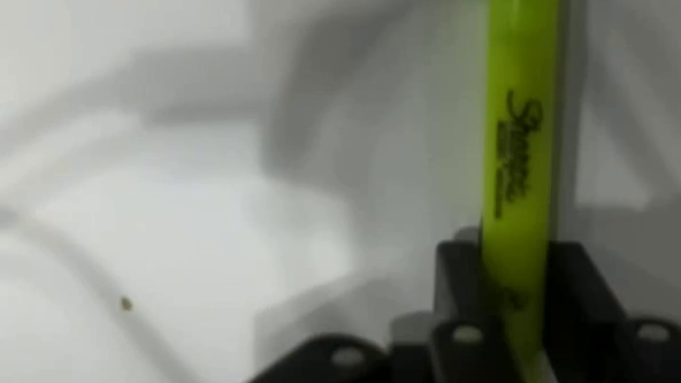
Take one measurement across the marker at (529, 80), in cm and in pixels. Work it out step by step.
Real size ~ 1.3 cm
Endpoints: (486, 79), (557, 81)
Apparent size = sqrt((557 - 486)**2 + (81 - 79)**2) = 71 px
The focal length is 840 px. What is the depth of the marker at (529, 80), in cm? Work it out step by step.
Depth = focal length * real size / apparent size = 840 * 1.3 / 71 = 15.4 cm
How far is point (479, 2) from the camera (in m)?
0.158
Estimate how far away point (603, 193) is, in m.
0.169
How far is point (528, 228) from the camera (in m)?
0.155
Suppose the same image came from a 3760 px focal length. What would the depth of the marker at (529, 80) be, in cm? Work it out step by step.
Depth = focal length * real size / apparent size = 3760 * 1.3 / 71 = 68.8 cm
